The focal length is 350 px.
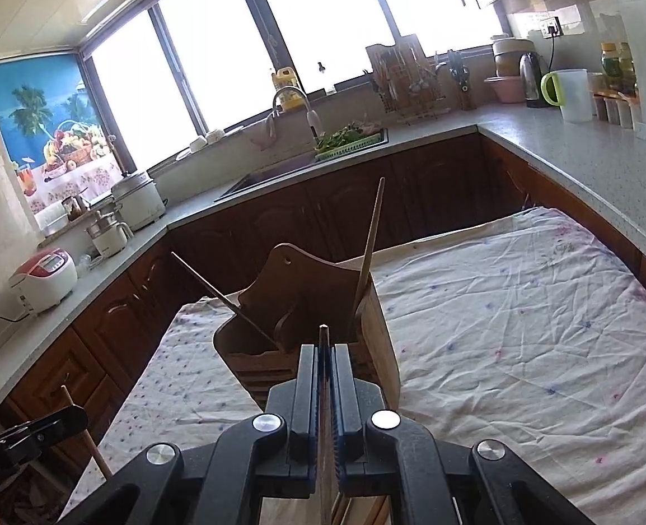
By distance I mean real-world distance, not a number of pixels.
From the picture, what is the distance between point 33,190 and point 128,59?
3.685 ft

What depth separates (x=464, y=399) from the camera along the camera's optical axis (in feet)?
0.986

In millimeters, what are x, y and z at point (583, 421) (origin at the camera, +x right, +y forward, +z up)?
(231, 216, -140)

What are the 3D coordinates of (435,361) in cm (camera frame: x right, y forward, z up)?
(12.7, 36.2, -11.1)

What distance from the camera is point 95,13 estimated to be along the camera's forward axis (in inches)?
58.58

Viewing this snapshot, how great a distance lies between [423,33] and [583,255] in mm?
1717

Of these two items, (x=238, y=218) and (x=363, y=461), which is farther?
(x=238, y=218)

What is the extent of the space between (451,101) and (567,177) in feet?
3.618

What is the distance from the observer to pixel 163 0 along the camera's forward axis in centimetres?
159.9

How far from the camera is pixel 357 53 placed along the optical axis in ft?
5.440

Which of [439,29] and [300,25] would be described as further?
[300,25]

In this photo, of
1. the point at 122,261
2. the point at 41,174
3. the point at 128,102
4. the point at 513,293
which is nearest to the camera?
the point at 513,293

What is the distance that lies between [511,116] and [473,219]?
0.442 m

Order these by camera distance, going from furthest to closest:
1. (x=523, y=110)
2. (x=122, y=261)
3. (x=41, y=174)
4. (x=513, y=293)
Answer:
(x=41, y=174)
(x=122, y=261)
(x=523, y=110)
(x=513, y=293)

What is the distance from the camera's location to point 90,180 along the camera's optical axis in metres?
1.819

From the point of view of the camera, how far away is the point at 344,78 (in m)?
1.731

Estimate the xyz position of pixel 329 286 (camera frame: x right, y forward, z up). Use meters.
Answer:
(0.006, 0.314, -0.022)

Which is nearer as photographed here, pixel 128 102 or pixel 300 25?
pixel 300 25

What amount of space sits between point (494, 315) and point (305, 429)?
37.3cm

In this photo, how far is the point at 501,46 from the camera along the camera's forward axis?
3.833 feet

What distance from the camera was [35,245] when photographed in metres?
1.281

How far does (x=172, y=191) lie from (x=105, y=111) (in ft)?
2.883

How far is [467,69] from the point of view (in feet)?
4.208
